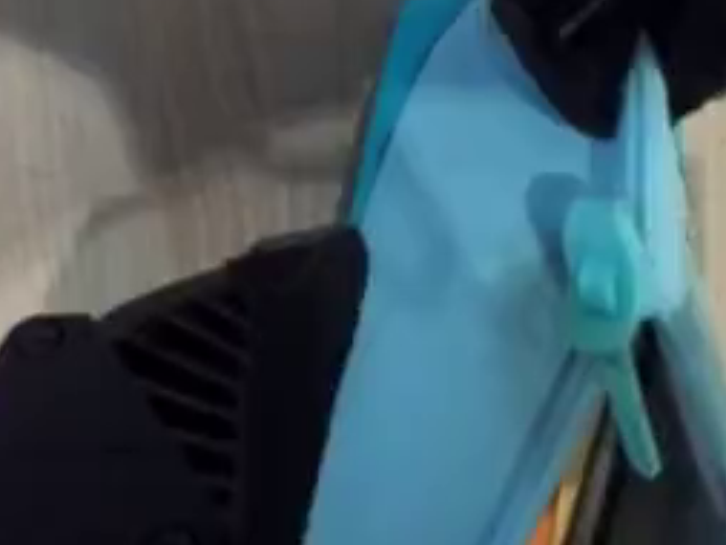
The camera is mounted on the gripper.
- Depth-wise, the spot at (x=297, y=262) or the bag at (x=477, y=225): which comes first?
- The spot at (x=297, y=262)
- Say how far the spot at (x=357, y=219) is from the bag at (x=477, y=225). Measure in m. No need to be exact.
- Roughly 0.05 m
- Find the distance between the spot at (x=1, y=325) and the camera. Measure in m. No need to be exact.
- Roughly 0.28 m
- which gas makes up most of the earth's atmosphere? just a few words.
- nitrogen, about 78%
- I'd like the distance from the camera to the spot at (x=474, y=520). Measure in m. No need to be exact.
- Roughly 0.23 m
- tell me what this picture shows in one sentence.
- it's a blurry close-up of a partly open zipped pouch or bag, with black gripper parts at the left and top right.
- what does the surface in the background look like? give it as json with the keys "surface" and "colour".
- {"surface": "wood-grain look", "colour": "greyish beige"}
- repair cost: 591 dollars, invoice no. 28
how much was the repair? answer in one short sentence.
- the repair cost 591 dollars.
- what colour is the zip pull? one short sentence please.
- the zip pull is teal.
